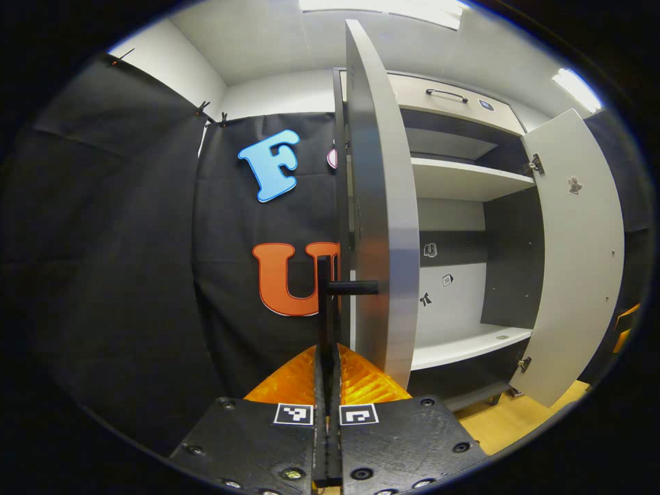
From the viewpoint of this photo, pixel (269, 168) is 78.3cm away.
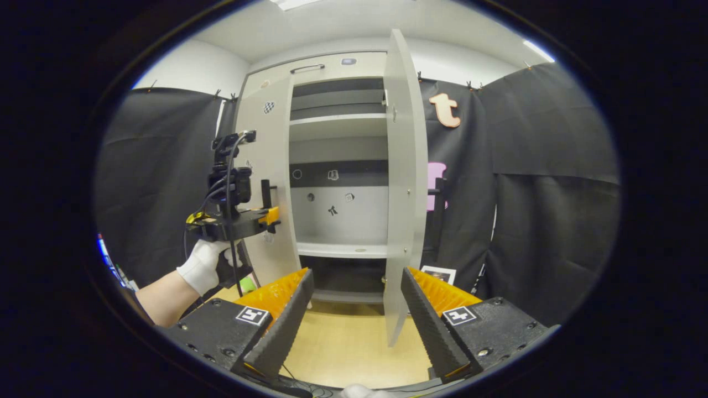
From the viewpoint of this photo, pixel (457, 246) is 100.8cm away.
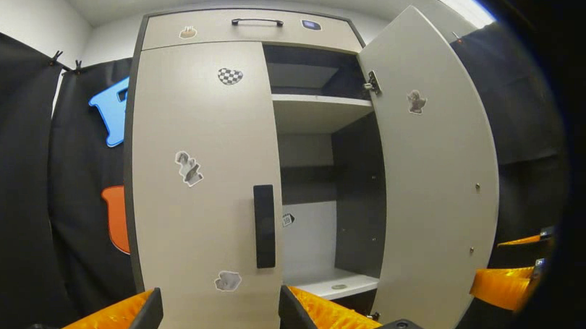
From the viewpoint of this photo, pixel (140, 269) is 28.8cm away.
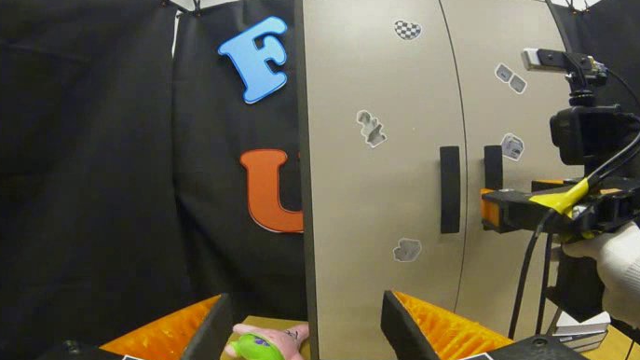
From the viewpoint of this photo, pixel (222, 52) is 92.6cm away.
